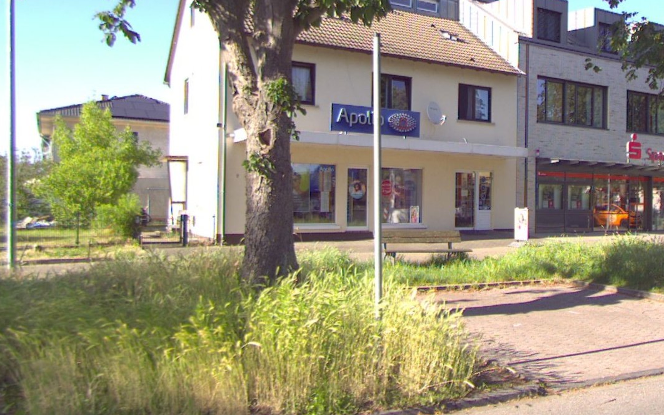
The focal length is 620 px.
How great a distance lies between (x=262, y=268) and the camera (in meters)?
7.12

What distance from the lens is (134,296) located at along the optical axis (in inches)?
255

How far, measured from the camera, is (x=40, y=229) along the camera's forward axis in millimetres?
21201

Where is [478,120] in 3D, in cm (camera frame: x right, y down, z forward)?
(552, -314, 2260)

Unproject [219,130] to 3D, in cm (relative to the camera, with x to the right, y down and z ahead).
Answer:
(-323, -218, 1890)

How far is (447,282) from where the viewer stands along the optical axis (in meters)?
10.5

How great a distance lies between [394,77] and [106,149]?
44.2ft

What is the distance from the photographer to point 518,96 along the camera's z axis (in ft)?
76.6

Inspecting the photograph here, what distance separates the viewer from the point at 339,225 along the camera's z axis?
20.4m

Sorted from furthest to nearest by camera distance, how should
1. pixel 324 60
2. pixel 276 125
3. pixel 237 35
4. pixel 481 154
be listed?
pixel 481 154 > pixel 324 60 > pixel 237 35 > pixel 276 125

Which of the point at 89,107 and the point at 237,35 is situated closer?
the point at 237,35

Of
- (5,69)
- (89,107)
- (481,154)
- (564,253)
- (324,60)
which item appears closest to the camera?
(5,69)

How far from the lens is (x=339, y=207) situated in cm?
2046

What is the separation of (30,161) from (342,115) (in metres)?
16.8

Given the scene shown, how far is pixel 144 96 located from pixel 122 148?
1225cm

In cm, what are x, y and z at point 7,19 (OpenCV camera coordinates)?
(-489, -279, 1033)

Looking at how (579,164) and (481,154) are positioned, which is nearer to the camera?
(481,154)

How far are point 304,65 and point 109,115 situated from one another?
2082 centimetres

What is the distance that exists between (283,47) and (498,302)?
4.53m

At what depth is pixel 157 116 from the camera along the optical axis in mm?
38431

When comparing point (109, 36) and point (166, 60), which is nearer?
point (109, 36)

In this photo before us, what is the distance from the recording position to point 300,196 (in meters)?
20.5

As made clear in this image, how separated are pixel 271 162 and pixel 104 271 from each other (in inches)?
86.4
